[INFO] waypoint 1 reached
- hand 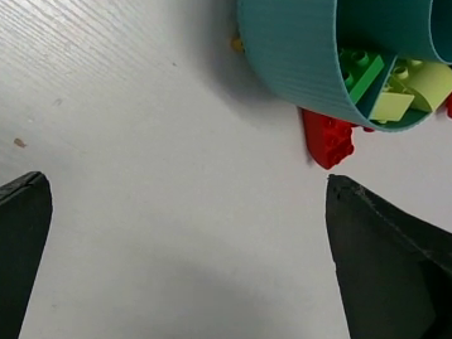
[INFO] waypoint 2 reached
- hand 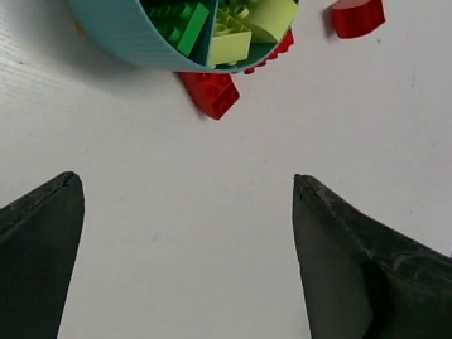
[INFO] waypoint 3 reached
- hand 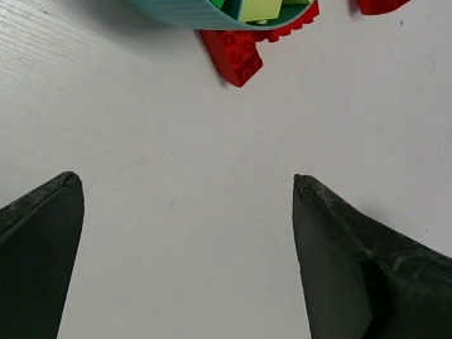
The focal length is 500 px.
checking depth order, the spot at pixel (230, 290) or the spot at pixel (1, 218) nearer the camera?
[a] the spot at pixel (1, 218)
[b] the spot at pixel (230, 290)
a
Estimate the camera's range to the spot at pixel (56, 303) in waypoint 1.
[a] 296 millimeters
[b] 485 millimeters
a
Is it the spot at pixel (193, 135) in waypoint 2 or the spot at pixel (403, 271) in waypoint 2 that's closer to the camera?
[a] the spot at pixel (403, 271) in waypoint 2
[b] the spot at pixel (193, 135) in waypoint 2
a
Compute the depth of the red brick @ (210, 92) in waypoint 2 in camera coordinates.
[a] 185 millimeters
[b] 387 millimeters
b
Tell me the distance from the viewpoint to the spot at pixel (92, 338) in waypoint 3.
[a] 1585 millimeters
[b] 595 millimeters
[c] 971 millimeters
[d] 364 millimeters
d
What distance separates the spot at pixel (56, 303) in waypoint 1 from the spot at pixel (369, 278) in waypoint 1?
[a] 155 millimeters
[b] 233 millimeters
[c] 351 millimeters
b
